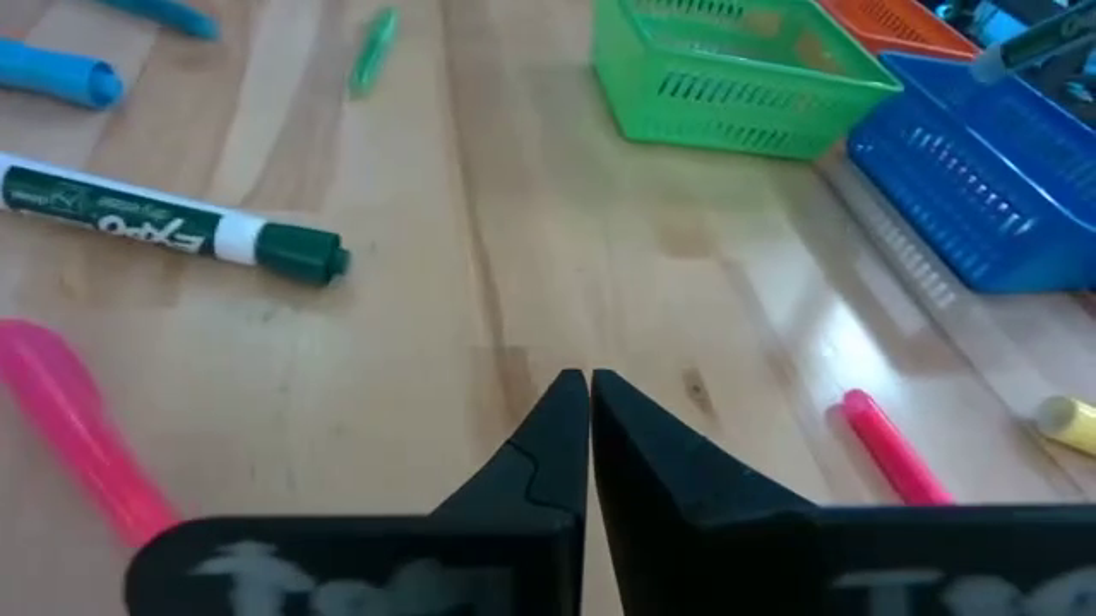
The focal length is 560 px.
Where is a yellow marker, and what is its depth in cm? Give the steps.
Position in the image: (1067, 416)
Edge pixels: (1062, 442), (1079, 401)
Span in the image = sqrt((1079 - 1062)^2 + (442 - 401)^2) = 44 px
Real span ≈ 1.7 cm
Depth = focal length * real span / span in the image = 560 * 1.7 / 44 = 21.6 cm
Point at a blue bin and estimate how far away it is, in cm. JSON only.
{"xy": [976, 154], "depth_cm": 26.9}
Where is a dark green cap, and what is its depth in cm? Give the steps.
Position in the image: (302, 254)
Edge pixels: (258, 245), (348, 263)
Span in the image = sqrt((348 - 258)^2 + (263 - 245)^2) = 92 px
Real span ≈ 2.8 cm
Depth = focal length * real span / span in the image = 560 * 2.8 / 92 = 17.0 cm
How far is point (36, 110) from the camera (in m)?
0.212
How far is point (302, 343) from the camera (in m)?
0.175
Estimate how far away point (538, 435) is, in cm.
7.6
